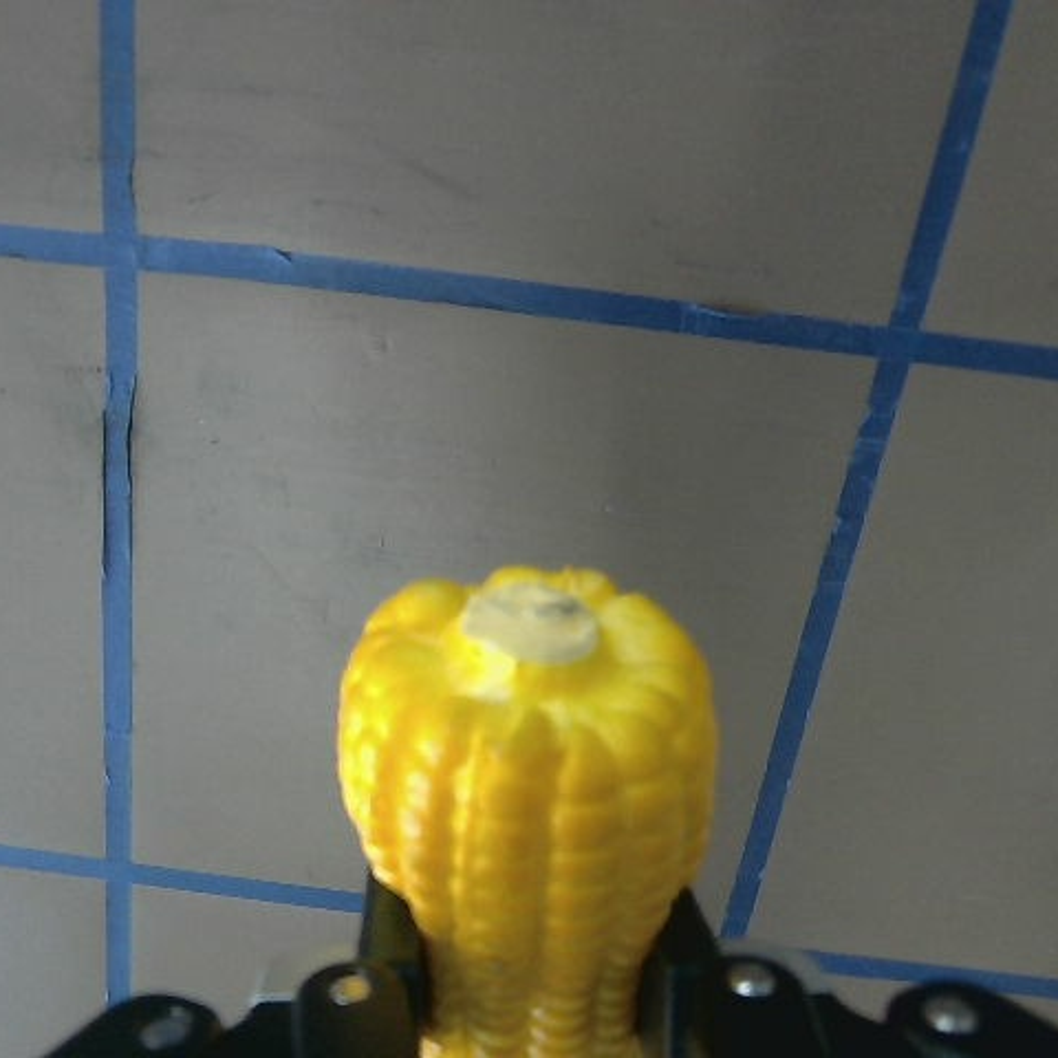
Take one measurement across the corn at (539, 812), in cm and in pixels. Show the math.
True size ≈ 4.3 cm
Endpoints: (349, 812), (708, 812)
Size in the image = 708 − 349 = 359 px
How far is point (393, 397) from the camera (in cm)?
32.5
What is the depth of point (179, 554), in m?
0.348
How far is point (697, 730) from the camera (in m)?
0.116
